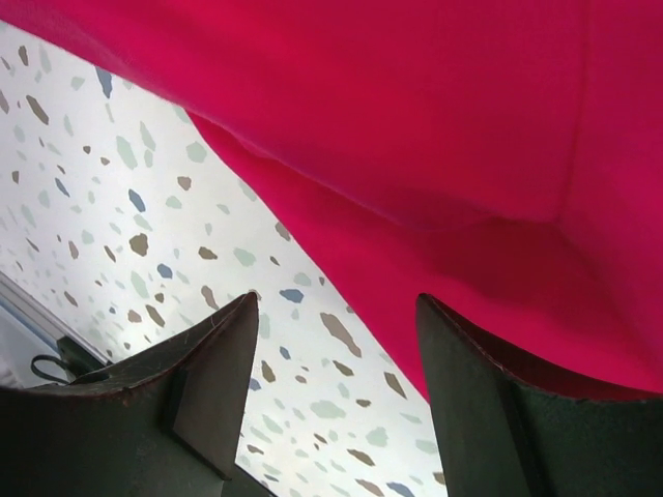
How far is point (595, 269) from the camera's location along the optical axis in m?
0.125

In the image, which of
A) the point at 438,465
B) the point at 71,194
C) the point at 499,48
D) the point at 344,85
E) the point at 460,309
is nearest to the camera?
the point at 499,48

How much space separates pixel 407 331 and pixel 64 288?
354 millimetres

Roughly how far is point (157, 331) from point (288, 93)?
0.255 metres

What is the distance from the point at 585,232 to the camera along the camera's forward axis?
118 millimetres

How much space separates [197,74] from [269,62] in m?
0.034

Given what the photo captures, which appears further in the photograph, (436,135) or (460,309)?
(460,309)

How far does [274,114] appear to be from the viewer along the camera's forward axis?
0.146m

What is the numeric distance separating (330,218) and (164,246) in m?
0.142

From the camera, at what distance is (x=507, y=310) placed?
0.497 feet

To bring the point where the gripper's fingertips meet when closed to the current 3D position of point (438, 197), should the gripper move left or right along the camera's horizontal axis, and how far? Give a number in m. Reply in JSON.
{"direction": "right", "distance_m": 0.033}

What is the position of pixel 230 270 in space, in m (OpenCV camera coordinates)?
(-0.064, 0.009, 0.240)

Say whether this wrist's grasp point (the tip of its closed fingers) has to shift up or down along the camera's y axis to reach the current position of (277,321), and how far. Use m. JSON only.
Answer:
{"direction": "down", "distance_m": 0.021}

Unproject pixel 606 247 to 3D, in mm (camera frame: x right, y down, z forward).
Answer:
(77, -2, 117)

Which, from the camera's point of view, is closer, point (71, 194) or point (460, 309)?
point (460, 309)

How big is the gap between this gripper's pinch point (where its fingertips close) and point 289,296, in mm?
79

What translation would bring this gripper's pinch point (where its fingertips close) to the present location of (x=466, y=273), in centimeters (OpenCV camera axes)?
(4.9, -1.1, 0.3)

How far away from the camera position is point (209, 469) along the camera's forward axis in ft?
0.311

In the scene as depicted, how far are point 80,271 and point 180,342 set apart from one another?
312mm

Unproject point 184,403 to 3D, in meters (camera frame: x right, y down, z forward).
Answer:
(-0.030, 0.029, 0.079)

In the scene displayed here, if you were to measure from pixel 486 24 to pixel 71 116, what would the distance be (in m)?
0.249

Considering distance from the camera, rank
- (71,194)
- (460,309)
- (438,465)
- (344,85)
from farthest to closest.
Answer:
(71,194), (438,465), (460,309), (344,85)

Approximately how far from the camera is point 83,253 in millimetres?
328

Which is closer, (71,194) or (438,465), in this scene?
(438,465)

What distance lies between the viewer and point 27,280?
42.6 centimetres

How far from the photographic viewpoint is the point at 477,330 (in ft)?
0.348

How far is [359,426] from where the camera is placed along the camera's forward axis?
24.9 centimetres
